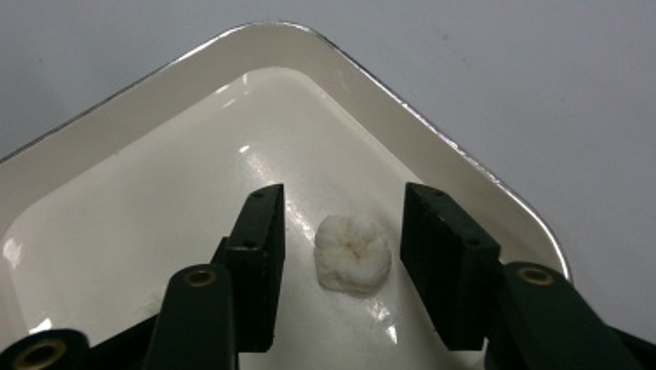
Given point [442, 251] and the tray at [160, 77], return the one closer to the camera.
Point [442, 251] sits closer.
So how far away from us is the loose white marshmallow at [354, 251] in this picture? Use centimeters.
I'd estimate 11.0 cm.
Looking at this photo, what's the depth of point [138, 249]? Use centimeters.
Maybe 12.5 cm.
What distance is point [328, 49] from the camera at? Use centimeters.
Depth: 14.3 cm.
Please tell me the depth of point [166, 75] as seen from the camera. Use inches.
The depth is 5.6 in.
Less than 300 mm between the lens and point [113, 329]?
yep
